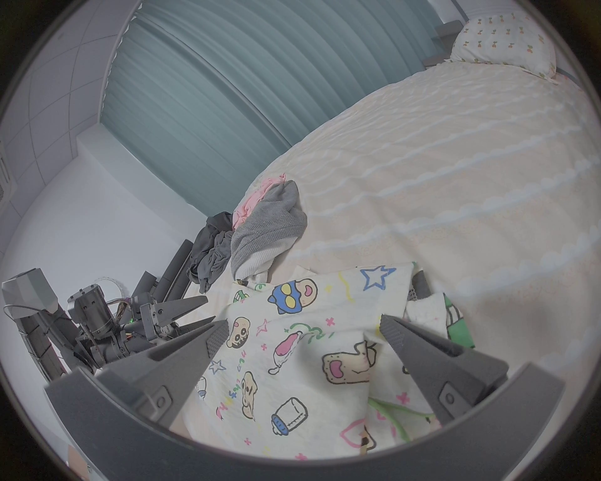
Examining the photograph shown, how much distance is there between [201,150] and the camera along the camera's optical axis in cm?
146.7

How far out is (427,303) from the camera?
0.253 ft

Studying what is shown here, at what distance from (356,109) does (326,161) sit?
0.552 metres

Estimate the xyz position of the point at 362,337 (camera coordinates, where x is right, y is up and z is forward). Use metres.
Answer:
(0.039, -0.061, 0.090)

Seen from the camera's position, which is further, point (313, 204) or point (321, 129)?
point (321, 129)

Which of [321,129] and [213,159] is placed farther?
[213,159]

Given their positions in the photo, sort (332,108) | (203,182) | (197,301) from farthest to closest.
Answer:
(203,182)
(332,108)
(197,301)

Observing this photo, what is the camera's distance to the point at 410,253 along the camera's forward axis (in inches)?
5.50

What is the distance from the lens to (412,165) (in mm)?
202

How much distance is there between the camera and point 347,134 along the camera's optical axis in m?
0.487

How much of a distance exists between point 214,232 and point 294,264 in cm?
42.3

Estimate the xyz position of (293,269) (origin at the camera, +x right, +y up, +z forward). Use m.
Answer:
(-0.010, -0.044, 0.255)

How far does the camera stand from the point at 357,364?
8.2 centimetres

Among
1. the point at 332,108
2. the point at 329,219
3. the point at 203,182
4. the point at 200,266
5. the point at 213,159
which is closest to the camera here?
the point at 329,219

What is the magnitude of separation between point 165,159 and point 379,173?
2466 mm

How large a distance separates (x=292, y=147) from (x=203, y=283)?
1.016 metres

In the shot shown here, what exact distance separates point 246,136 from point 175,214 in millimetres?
1569

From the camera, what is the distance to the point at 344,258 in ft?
0.637

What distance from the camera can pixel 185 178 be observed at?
5.873ft

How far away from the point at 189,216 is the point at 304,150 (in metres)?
2.158

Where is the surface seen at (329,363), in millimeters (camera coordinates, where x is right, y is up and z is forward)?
(19, -79, 89)

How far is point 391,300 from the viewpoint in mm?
93

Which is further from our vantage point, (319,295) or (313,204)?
(313,204)
